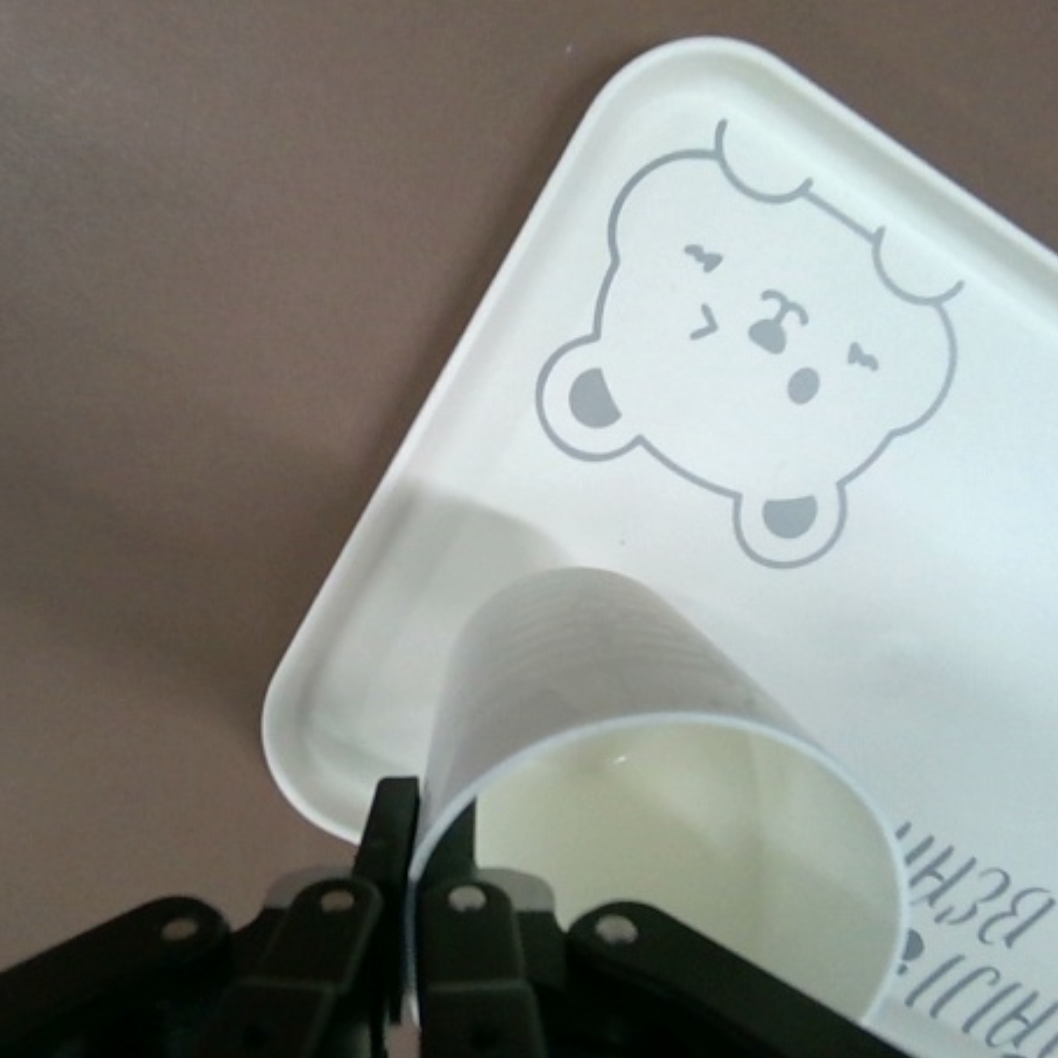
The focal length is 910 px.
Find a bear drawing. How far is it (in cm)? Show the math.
Position in the image: (753, 362)
Edge pixels: (608, 261), (884, 448)
Apparent span = √((884 − 608)² + (448 − 261)²) = 333 px
Real span ≈ 9.0 cm
Depth = focal length × real span / apparent span = 910 × 9.0 / 333 = 24.6 cm
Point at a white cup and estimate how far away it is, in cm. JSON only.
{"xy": [651, 784], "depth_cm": 20.2}
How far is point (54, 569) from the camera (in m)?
0.230
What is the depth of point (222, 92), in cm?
21.3
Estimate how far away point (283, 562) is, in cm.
23.5
